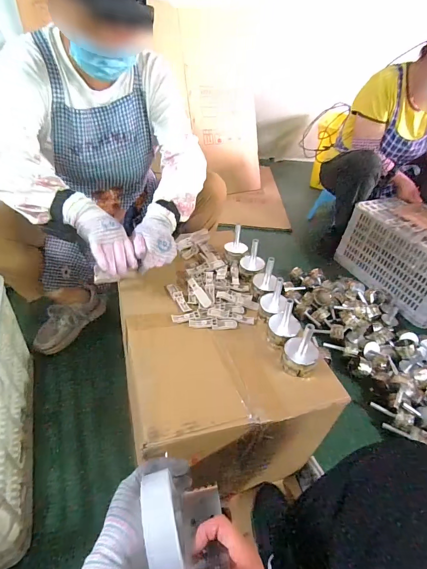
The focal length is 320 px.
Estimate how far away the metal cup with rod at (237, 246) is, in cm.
80.5
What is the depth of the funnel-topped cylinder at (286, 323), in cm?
61.1
